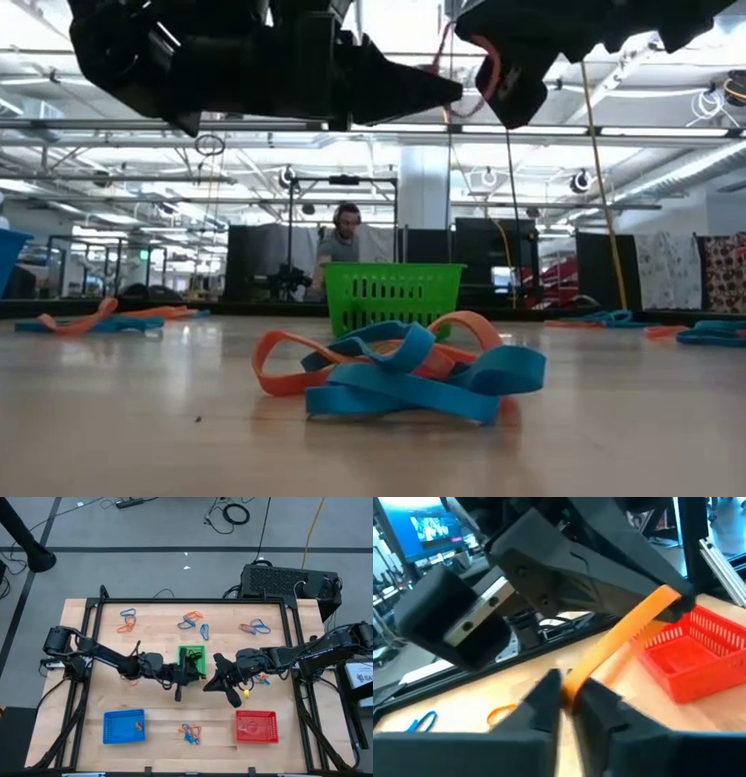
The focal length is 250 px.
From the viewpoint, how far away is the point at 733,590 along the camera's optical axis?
44.4cm

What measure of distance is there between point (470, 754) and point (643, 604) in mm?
70

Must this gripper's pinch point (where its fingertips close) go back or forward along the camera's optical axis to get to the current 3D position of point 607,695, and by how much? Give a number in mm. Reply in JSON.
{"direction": "back", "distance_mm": 30}

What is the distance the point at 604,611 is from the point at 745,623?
1.228 ft

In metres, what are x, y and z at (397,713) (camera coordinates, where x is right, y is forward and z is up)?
(-0.336, 0.496, -0.159)

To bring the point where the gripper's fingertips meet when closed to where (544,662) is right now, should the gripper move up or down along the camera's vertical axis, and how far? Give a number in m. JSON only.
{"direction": "down", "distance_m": 0.029}

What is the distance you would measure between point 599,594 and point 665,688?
24.0 cm

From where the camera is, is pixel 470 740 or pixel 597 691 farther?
pixel 597 691

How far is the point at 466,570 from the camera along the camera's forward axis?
111.6cm

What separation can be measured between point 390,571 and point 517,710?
4874mm

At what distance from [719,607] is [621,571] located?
17.19 inches

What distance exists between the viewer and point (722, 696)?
0.29 m

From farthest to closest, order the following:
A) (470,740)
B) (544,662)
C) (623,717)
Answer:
(544,662)
(623,717)
(470,740)

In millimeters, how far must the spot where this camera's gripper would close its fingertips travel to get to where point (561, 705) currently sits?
28

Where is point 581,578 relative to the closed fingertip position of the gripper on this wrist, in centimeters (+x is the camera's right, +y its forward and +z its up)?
(0.6, -0.1, 4.5)

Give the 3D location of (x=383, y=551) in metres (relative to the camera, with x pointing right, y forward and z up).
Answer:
(-2.910, 3.955, 1.421)

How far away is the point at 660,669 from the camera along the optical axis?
0.28 m

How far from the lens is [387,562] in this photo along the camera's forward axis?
12.987ft

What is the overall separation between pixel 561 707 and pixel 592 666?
0.056ft

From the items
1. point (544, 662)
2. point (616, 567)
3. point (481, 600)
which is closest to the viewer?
point (616, 567)

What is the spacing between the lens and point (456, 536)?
138.9 centimetres

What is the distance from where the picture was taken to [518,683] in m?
0.45

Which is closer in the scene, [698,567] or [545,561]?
[545,561]

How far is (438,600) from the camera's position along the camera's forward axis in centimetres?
11.8

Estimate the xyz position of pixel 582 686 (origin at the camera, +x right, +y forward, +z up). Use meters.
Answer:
(0.008, 0.088, -0.017)

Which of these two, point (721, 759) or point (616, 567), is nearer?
point (721, 759)

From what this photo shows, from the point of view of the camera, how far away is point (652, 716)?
0.30 metres
